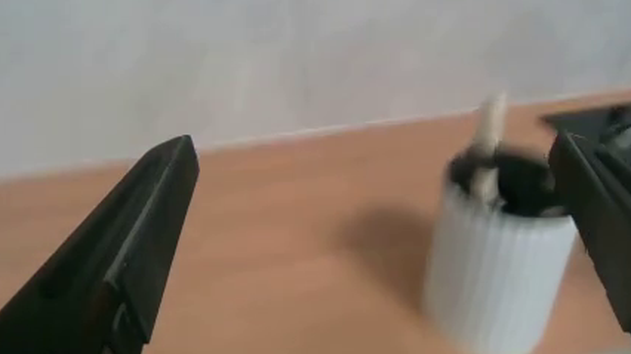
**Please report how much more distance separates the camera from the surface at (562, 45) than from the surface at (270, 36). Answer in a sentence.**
Relative to the surface at (270, 36), the surface at (562, 45) is further back by 17 cm.

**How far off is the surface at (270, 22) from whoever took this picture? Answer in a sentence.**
The distance from the camera to the surface at (270, 22) is 86 cm.

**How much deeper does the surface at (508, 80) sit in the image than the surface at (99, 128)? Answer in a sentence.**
The camera's distance to the surface at (508, 80) is greater than its distance to the surface at (99, 128) by 17 cm.

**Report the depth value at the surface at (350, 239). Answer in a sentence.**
In this image, the depth of the surface at (350, 239) is roughly 71 cm.

